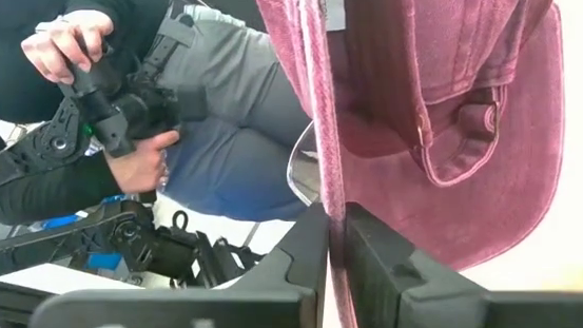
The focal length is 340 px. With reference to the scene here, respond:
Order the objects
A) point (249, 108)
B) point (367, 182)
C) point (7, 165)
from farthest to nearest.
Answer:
point (249, 108)
point (7, 165)
point (367, 182)

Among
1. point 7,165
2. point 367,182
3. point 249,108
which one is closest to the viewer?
point 367,182

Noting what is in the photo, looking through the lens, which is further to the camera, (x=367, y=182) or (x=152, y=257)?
(x=152, y=257)

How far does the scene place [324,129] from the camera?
8.6cm

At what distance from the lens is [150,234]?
48.0 centimetres

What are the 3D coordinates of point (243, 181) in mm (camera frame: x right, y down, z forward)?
(-108, 40, 773)

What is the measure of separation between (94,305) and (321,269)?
0.041 m

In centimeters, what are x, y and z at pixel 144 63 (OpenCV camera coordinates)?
(-26.7, -18.3, 63.5)

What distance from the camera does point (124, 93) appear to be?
47.7 centimetres

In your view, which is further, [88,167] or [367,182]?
[88,167]

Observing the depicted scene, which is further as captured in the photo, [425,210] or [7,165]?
[7,165]

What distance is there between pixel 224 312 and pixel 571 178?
226mm

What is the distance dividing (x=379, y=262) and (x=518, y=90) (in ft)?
0.401

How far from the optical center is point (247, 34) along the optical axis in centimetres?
73.9

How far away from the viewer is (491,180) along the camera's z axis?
15.3cm

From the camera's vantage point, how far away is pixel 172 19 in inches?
25.75

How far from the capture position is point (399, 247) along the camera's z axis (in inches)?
2.86

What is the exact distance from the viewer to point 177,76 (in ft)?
2.165

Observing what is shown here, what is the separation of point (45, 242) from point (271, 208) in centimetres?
47.5

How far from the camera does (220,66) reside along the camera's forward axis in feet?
2.275

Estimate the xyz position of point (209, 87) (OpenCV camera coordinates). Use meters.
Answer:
(-0.163, -0.153, 0.690)

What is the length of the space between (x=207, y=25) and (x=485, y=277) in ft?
2.173

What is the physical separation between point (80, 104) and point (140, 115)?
70 mm
